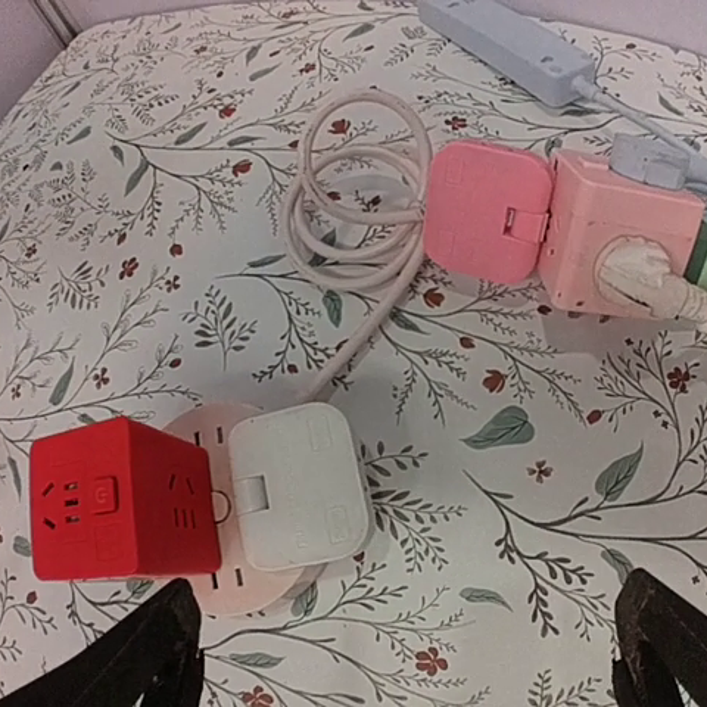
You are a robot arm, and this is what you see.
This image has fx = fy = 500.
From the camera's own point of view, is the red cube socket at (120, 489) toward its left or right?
left
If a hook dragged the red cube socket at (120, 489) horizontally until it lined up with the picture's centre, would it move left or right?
right
